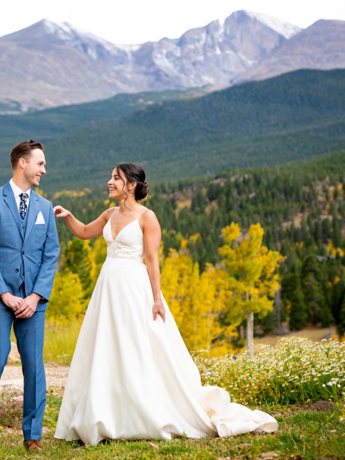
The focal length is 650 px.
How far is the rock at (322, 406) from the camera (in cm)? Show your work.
Edges: (311, 406), (336, 406)
Physical size ≈ 22.3 cm
Size in pixels = 336 − 311 = 25 px
Depth = focal length × physical size / size in pixels = 650 × 22.3 / 25 = 579.8 cm
